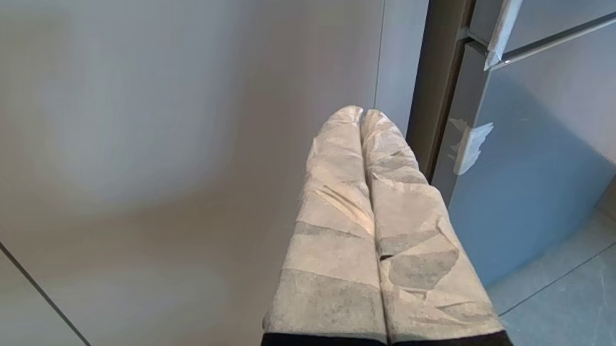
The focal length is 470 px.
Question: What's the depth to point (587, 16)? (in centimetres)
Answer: The camera is 59.8 cm from point (587, 16).

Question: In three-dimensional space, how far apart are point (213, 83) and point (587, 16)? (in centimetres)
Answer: They're about 49.3 cm apart.

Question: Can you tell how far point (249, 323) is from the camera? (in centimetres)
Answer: Point (249, 323) sits about 85.0 cm away.

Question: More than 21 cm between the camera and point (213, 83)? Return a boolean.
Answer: True

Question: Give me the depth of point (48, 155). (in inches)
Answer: Maybe 16.7 in.

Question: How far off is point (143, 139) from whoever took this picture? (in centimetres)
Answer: It's about 46.8 cm away.

